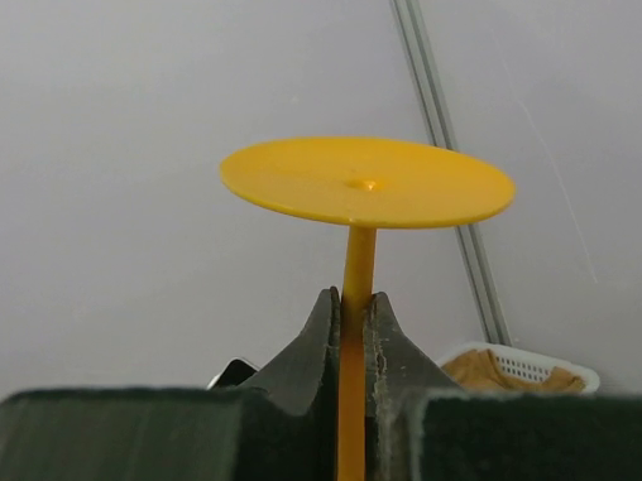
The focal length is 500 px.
point (38, 226) distance from lens:
62.5 centimeters
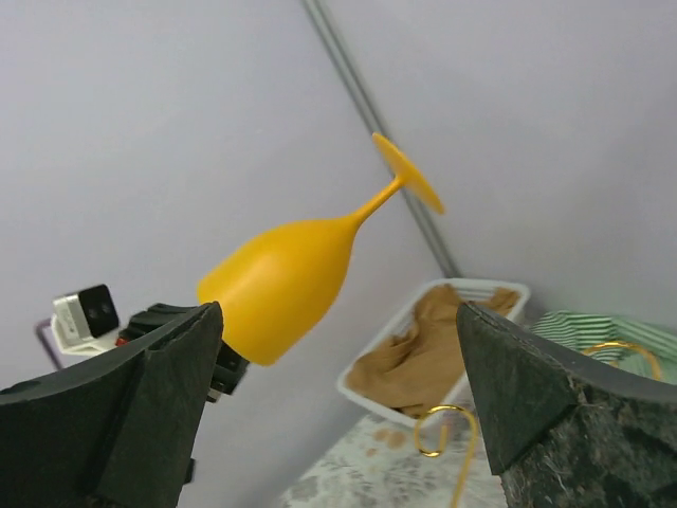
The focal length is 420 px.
point (12, 242) distance from lens:
60.5 centimeters
